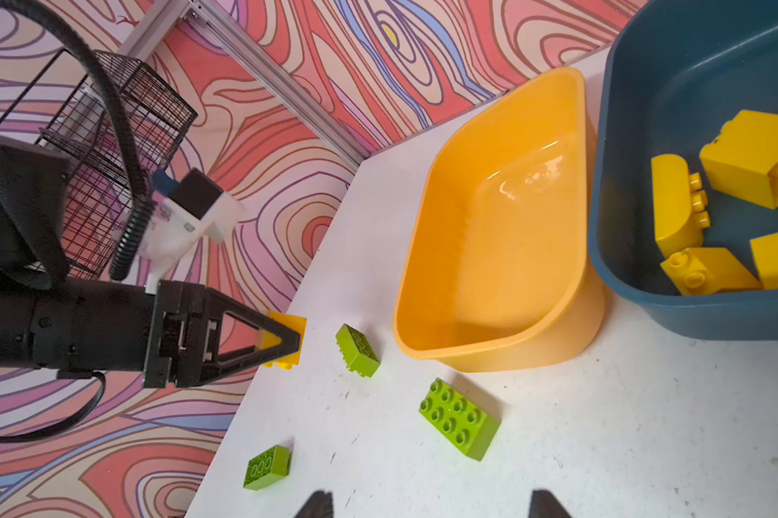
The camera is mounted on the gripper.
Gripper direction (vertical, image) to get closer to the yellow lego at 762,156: up.
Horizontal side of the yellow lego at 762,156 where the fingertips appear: left
